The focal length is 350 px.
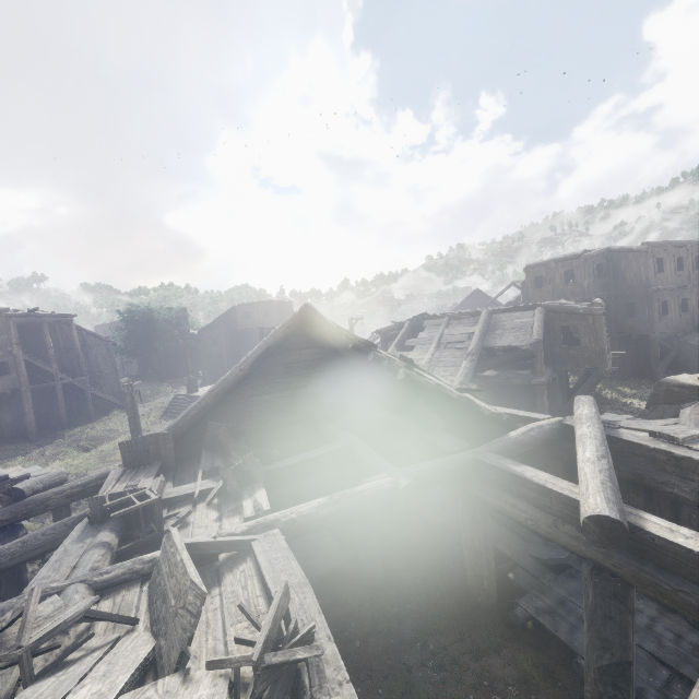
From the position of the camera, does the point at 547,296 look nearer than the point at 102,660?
No

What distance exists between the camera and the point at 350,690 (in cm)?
254

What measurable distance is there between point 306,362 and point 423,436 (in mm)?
3871

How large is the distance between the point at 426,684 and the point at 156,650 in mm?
5035

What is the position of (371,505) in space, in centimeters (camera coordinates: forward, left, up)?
(541, -35, -241)

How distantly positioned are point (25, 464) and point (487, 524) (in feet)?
86.0

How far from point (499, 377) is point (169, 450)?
44.9 ft

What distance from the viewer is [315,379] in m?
9.88

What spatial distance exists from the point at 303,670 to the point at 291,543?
23.5 ft

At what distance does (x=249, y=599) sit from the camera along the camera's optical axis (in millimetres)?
3676

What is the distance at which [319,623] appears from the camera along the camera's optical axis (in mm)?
3154

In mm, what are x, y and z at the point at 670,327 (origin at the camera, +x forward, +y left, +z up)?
(22484, -20622, 1440)

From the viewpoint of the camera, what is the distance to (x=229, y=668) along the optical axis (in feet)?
8.14

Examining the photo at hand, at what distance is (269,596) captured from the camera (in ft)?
12.1

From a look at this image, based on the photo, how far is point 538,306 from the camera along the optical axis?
16.9m

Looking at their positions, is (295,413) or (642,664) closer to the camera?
(642,664)

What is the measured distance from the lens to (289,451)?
31.3 feet

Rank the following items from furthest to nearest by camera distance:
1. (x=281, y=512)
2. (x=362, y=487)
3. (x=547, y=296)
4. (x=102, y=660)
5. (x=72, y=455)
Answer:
1. (x=547, y=296)
2. (x=72, y=455)
3. (x=362, y=487)
4. (x=281, y=512)
5. (x=102, y=660)

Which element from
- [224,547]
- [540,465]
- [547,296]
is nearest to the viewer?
[224,547]

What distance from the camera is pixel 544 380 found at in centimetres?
1456

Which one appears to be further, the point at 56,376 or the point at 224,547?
the point at 56,376

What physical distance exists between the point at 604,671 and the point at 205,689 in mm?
5449

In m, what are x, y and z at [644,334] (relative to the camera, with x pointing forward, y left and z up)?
(22.94, -19.39, 0.97)
